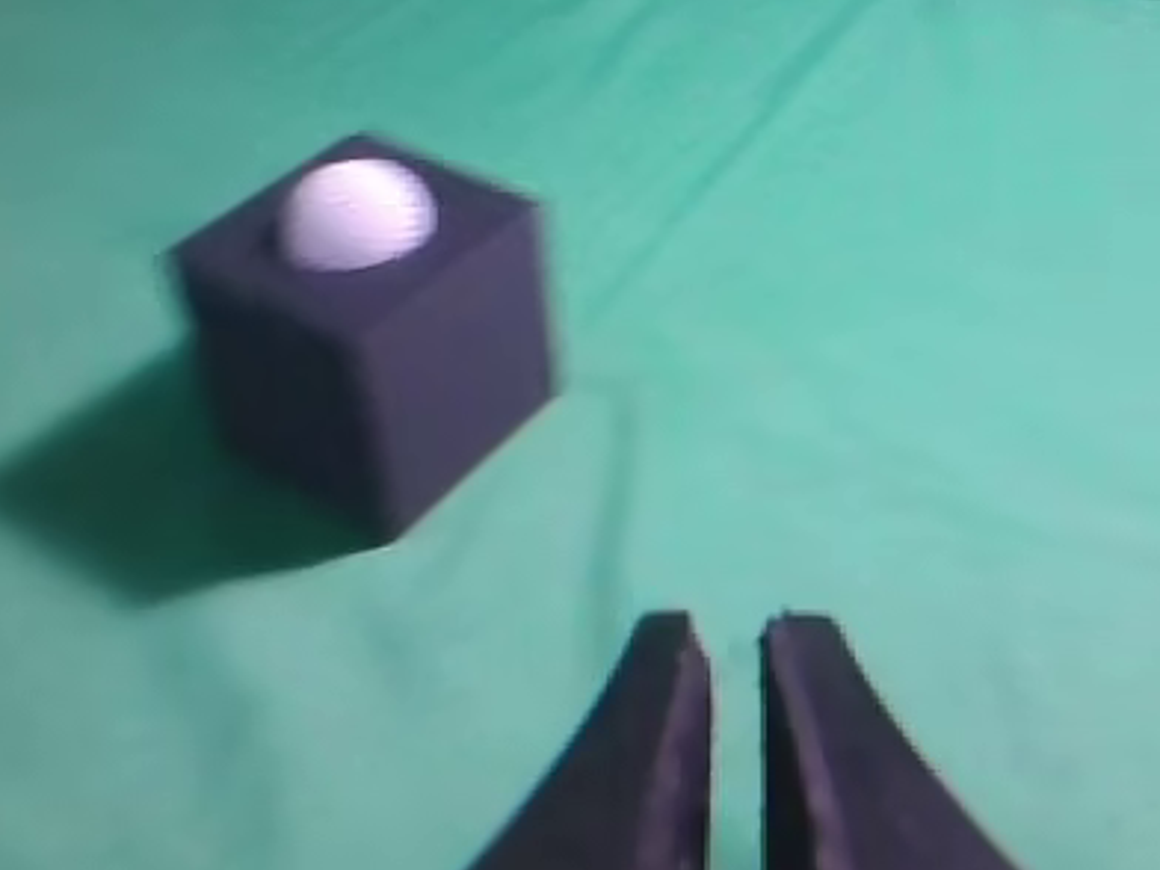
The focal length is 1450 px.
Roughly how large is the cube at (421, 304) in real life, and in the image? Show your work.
Real span ≈ 12.0 cm
Edges: (219, 431), (540, 231)
Span in the image = √((540 - 219)² + (431 - 231)²) = 378 px
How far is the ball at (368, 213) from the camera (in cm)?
41.7
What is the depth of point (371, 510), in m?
0.44
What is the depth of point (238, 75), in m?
0.68
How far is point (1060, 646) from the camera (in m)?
0.40
